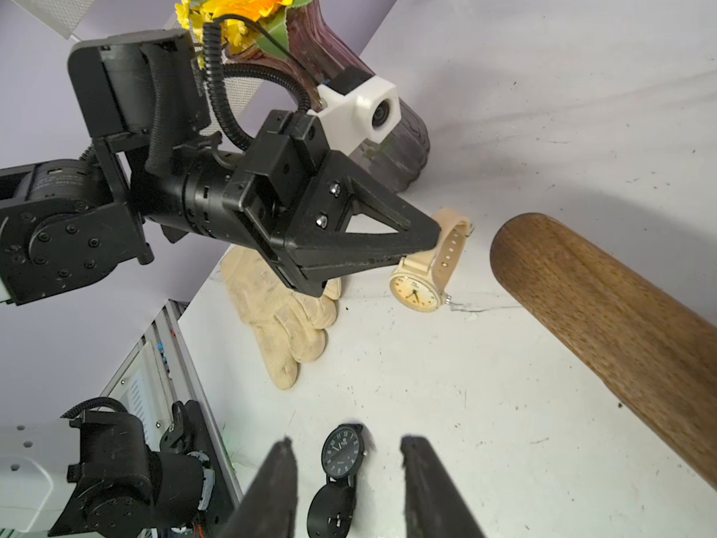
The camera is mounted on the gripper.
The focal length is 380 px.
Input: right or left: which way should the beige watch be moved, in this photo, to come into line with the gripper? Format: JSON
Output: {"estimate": "left"}
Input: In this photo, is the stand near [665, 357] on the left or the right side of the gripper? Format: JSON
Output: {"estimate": "right"}
